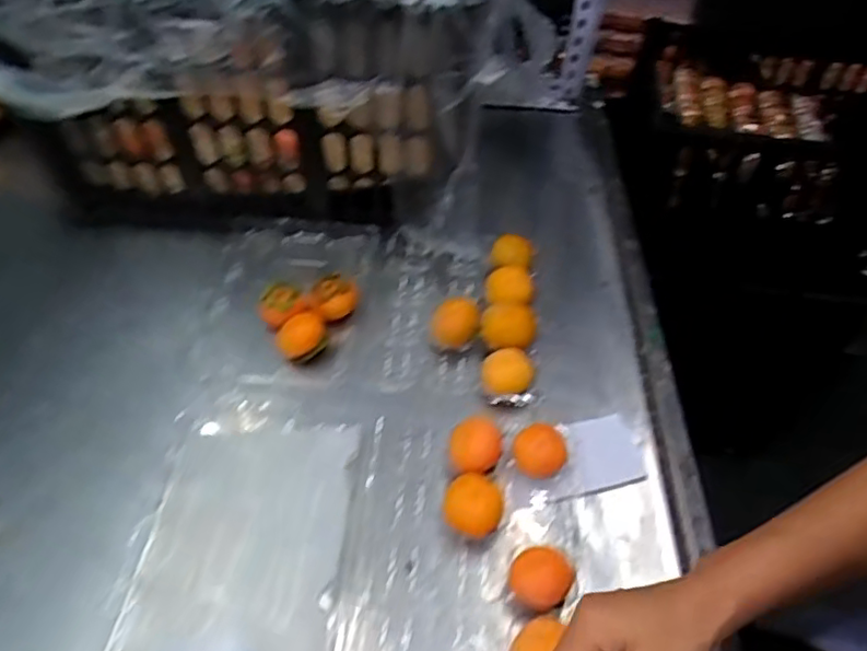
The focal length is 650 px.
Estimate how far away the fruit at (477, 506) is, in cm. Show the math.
Edges: (473, 473), (473, 540)
Real span ~ 5.4 cm
Apparent span = 540 - 473 = 67 px
Distance from the camera = focal length * real span / apparent span = 650 * 5.4 / 67 = 52.4 cm
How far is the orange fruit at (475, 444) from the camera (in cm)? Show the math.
Edges: (475, 415), (475, 473)
Real span ~ 5.1 cm
Apparent span = 473 - 415 = 58 px
Distance from the camera = focal length * real span / apparent span = 650 * 5.1 / 58 = 57.2 cm
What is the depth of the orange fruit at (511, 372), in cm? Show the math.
Edges: (480, 372), (535, 372)
Real span ~ 5.2 cm
Apparent span = 535 - 480 = 55 px
Distance from the camera = focal length * real span / apparent span = 650 * 5.2 / 55 = 61.5 cm
